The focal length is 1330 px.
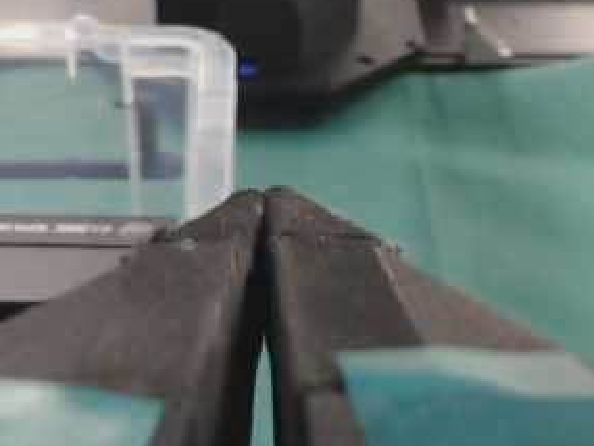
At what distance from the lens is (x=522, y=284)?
0.660 metres

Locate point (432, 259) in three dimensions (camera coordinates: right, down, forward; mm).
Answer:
(69, 18, 677)

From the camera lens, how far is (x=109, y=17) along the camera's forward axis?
2.642 feet

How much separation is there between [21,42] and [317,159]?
0.263m

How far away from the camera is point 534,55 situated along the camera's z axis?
824 mm

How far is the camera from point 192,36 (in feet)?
1.676

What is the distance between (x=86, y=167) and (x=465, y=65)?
348 mm

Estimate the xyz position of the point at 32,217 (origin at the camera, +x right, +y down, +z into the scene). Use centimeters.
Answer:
(-9.8, -0.2, 48.8)

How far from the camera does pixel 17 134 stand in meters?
0.526

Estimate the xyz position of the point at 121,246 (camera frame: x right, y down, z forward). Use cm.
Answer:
(-6.3, 0.9, 47.5)

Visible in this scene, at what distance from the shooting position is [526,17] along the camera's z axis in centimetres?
87.1

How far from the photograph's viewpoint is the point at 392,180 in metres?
0.736

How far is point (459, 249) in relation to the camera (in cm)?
69.1

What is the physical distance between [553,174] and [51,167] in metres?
0.327

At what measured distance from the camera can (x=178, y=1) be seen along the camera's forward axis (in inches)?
30.24
